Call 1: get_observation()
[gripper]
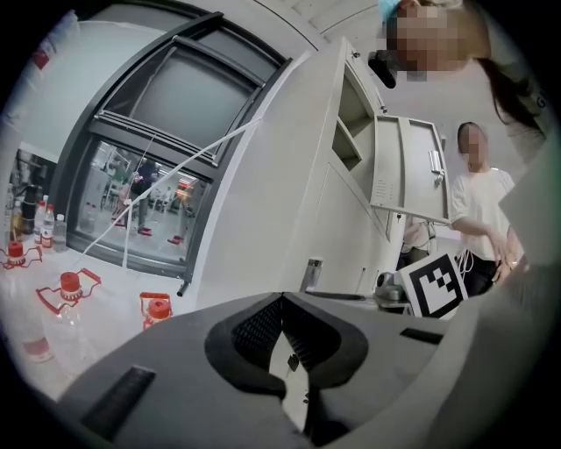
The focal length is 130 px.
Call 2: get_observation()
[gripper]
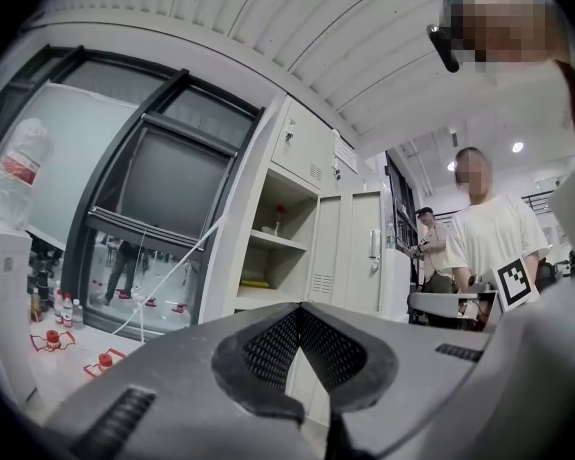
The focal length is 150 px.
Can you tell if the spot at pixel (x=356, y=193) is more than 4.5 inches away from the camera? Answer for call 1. Yes.
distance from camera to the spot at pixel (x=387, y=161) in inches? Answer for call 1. Approximately 13.7 inches.
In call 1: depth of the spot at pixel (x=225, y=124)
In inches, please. Roughly 30.2 inches.
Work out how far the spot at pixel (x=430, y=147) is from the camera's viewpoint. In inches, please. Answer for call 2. It's roughly 124.5 inches from the lens.
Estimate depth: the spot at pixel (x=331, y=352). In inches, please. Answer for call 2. About 2.8 inches from the camera.
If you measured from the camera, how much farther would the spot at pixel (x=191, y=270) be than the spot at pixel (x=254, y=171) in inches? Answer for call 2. Around 18.8 inches, I think.
